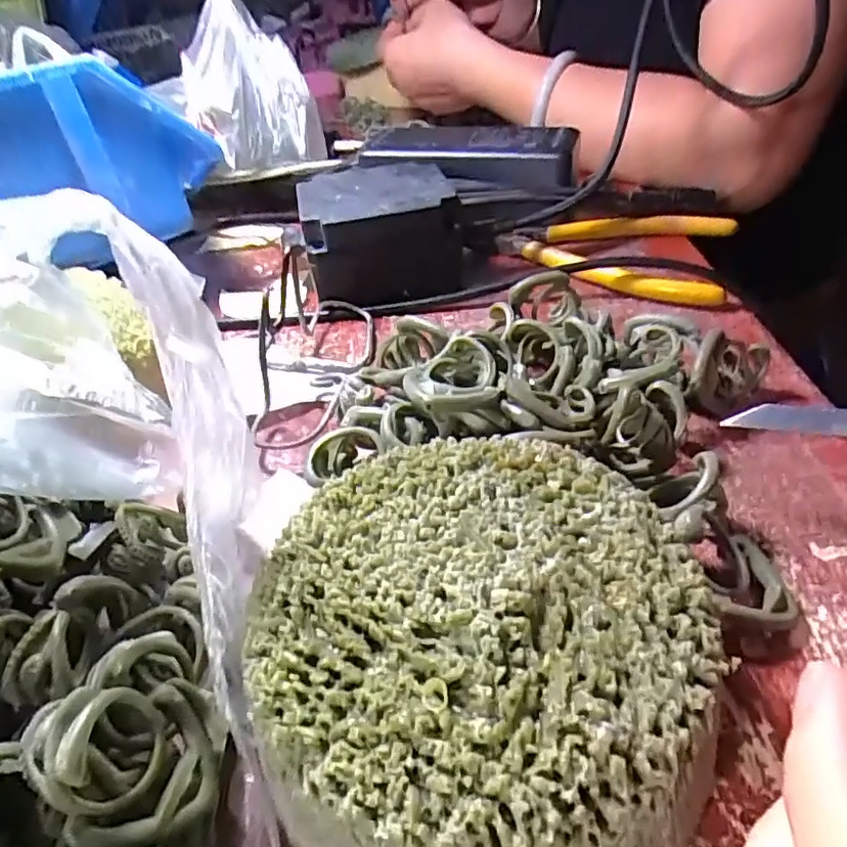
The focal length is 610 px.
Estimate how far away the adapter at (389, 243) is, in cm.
32.7
